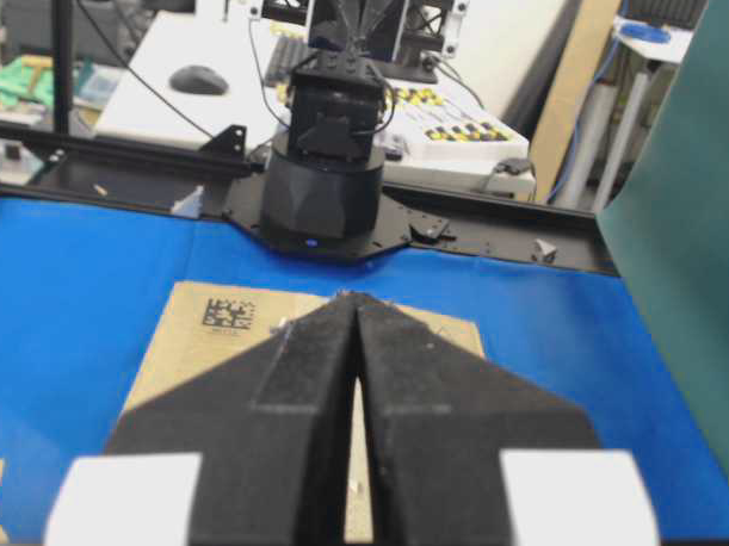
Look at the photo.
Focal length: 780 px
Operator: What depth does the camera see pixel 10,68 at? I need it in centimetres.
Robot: 331.8
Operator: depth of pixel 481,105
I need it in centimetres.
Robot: 153.6
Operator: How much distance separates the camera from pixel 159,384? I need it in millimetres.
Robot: 422
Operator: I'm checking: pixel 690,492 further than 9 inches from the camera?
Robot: yes
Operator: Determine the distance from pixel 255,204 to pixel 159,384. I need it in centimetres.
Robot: 45.6
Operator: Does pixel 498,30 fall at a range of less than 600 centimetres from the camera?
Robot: yes
